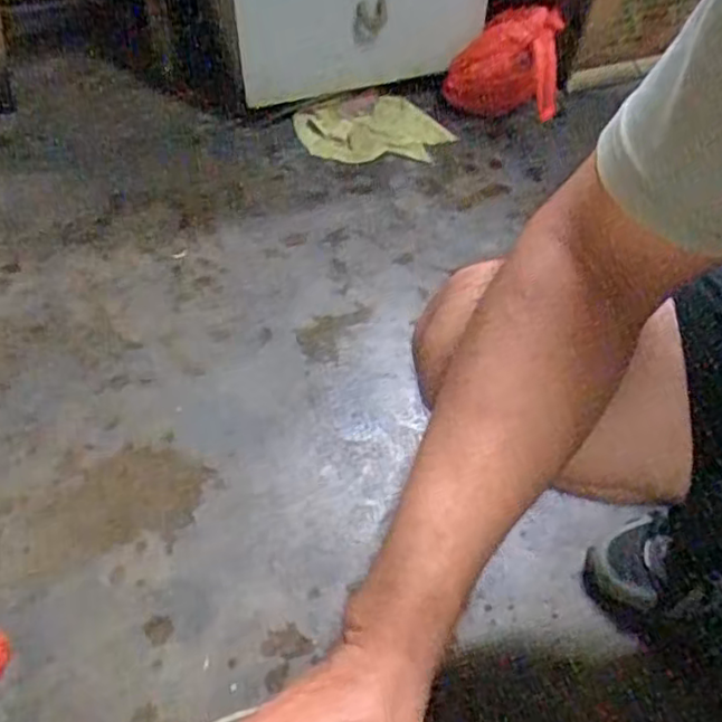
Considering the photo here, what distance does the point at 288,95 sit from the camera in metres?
1.253

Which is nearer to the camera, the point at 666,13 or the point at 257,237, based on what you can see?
the point at 257,237

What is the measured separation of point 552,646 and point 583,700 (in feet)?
0.173

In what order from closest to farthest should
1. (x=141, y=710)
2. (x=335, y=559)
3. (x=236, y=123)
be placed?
(x=141, y=710), (x=335, y=559), (x=236, y=123)

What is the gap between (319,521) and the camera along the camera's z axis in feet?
2.550

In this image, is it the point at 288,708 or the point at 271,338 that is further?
the point at 271,338

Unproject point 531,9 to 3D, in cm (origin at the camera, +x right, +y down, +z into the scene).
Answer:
(28.1, -57.9, 120.2)

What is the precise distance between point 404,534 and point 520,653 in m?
0.430

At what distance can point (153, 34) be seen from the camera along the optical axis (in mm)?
1030

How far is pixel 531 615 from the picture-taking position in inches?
28.55

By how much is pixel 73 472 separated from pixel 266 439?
0.219 metres

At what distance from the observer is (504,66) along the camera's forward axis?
48.21 inches

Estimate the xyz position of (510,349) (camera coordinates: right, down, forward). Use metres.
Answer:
(0.075, -0.006, 0.365)

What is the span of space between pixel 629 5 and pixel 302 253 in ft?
2.438

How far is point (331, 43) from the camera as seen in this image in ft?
3.850

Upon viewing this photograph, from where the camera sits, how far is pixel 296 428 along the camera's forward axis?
859 mm

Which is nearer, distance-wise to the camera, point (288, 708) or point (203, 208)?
point (288, 708)

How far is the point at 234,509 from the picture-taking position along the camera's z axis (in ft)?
2.581

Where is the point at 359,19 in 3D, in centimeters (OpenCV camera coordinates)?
(-0.3, -54.2, 115.7)

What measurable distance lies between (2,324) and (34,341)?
0.056m

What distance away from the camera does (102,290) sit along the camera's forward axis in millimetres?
1008

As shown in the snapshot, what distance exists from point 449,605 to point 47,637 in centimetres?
51.7

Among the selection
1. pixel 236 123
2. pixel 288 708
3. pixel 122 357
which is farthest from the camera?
pixel 236 123
